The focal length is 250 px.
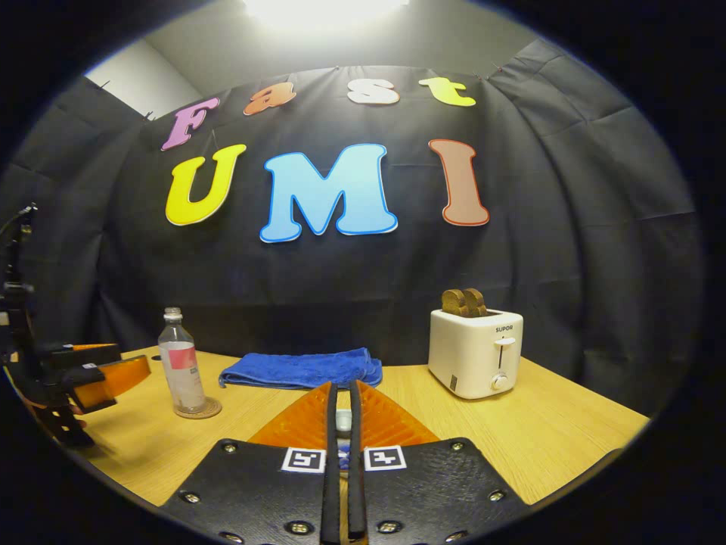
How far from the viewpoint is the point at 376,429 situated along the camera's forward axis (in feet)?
0.27

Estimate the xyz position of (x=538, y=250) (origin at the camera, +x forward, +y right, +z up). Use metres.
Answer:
(0.540, 0.493, 0.071)

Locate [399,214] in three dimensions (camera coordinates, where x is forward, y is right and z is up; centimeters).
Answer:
(58.6, 9.4, 16.5)

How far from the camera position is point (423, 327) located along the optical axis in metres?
0.57

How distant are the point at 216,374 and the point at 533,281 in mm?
863

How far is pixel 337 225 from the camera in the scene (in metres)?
0.58

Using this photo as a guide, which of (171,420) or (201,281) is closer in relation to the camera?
(171,420)

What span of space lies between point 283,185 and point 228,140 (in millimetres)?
354

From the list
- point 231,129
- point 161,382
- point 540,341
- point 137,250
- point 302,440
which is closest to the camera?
point 302,440

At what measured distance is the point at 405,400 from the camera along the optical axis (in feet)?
1.25

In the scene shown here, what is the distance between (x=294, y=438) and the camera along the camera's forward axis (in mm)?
73

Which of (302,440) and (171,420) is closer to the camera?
(302,440)

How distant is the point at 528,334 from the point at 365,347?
460mm

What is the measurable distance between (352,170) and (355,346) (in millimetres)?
519

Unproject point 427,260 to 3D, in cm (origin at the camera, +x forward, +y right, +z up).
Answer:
(58.1, 16.1, 3.5)

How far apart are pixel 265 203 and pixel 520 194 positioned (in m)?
0.74

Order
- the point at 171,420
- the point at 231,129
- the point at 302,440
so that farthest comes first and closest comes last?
1. the point at 231,129
2. the point at 171,420
3. the point at 302,440

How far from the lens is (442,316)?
0.46 meters

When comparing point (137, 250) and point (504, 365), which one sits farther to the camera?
point (137, 250)

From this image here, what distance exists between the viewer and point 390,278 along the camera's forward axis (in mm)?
577

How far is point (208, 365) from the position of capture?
0.49 m

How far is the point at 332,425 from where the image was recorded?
0.09m

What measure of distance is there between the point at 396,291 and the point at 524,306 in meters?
0.37
